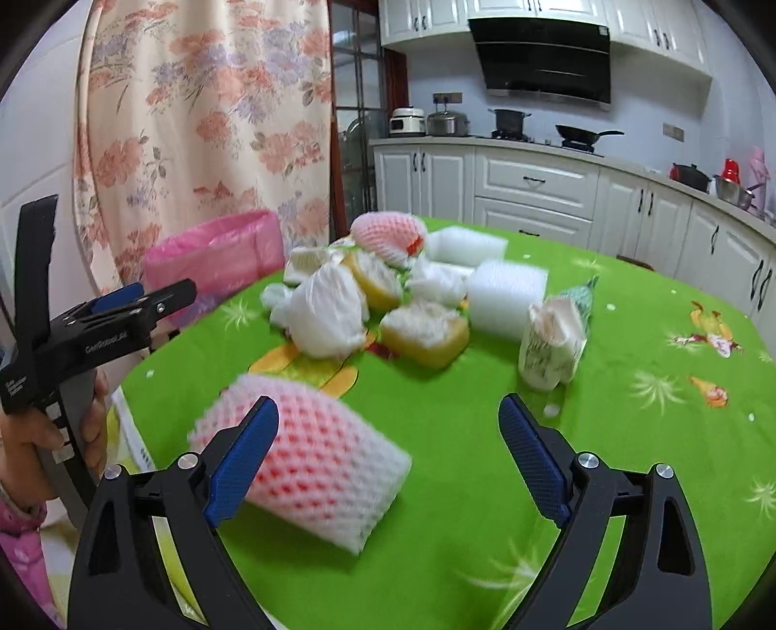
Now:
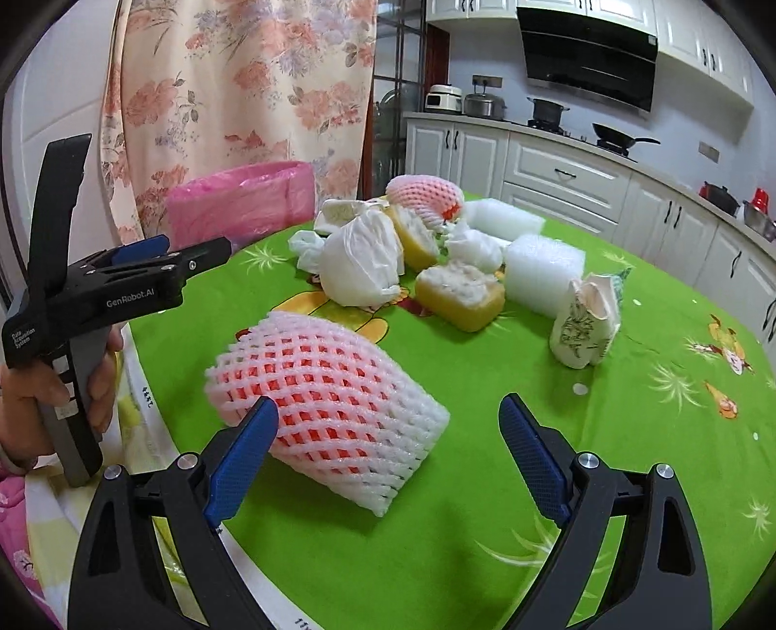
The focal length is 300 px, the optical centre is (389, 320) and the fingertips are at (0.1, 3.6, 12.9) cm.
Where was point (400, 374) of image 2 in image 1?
[361, 426]
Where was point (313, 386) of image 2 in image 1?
[281, 445]
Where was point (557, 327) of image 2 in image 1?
[522, 353]
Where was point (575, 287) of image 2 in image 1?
[532, 315]
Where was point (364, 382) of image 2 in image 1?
[327, 438]
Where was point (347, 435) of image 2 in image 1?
[316, 486]
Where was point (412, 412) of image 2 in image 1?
[374, 461]
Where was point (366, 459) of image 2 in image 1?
[337, 506]
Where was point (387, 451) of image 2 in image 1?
[354, 498]
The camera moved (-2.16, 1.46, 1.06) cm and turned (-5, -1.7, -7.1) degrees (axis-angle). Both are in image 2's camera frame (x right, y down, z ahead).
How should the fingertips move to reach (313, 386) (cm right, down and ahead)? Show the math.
In image 1: (281, 445)
Lens distortion: too large to triangulate
Depth: about 12.4 cm
Right of the camera: about -3.3 cm
Down from the camera: about 2.8 cm
From the fingertips = (right, down, depth) - fingertips = (-3.3, 2.8, 12.4) - (0.1, 3.6, 12.9) = (-3.4, -0.8, -0.5) cm
Between the fingers? maybe
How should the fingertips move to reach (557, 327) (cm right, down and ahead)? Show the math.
In image 1: (522, 353)
Lens distortion: too large to triangulate
Depth: about 19.7 cm
Right of the camera: about 12.4 cm
Down from the camera: about 0.6 cm
From the fingertips = (right, down, depth) - fingertips = (12.4, 0.6, 19.7) - (0.1, 3.6, 12.9) = (12.3, -3.0, 6.8) cm
Between the fingers? no
